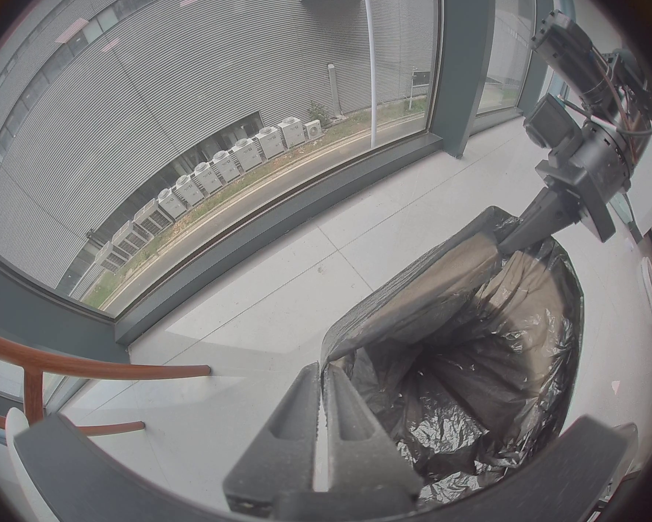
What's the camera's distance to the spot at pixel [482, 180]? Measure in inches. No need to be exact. 23
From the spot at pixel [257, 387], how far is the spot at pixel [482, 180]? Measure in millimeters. 968
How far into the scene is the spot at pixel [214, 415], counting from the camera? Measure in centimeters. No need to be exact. 33
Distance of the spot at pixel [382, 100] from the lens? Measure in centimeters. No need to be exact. 47
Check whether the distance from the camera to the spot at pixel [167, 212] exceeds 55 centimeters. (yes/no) No
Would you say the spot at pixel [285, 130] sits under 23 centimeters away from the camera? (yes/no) No
